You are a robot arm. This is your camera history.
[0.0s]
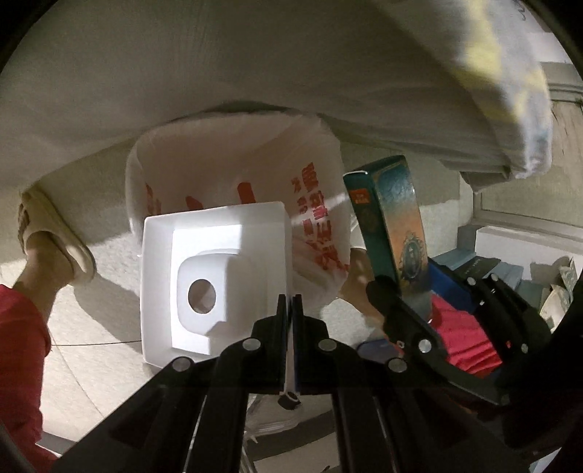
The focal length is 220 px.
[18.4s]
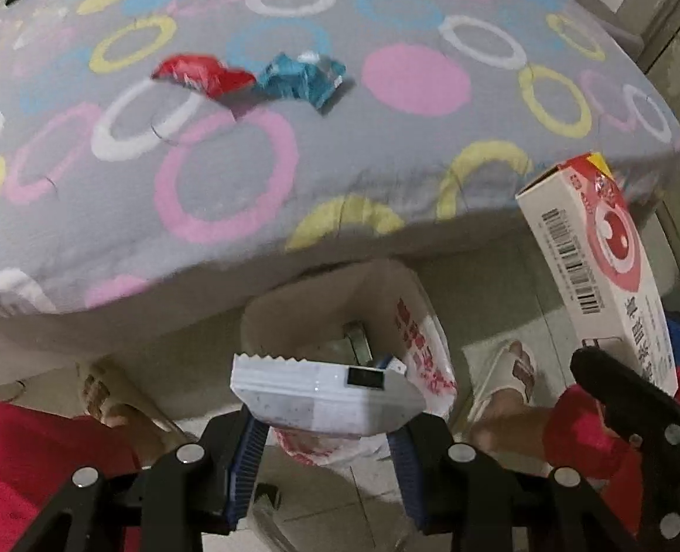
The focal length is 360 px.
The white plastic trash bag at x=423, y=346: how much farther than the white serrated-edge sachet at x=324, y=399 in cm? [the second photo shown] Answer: About 38.3 centimeters
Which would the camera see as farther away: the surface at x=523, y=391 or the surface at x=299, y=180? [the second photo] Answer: The surface at x=523, y=391
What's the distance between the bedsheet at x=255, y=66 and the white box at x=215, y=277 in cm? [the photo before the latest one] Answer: About 11.4 centimeters
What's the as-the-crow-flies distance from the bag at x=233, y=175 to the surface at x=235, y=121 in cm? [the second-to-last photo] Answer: About 16.9 centimeters
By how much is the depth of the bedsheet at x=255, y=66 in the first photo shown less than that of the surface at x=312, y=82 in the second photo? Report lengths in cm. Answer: 15.0 centimeters
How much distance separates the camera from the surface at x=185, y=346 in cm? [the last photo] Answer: About 61.5 centimeters
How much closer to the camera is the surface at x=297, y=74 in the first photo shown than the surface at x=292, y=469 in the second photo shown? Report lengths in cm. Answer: 46.9 centimeters
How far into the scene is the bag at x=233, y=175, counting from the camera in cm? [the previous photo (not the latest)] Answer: About 35.4 centimeters
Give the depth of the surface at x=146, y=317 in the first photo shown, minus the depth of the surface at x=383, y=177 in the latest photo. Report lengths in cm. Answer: -11.7 centimeters
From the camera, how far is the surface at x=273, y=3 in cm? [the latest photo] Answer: About 31.8 centimeters
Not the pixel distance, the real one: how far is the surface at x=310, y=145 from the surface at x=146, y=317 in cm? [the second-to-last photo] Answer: About 24.3 centimeters
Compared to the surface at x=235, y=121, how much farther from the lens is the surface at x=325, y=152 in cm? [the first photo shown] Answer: About 5.4 centimeters
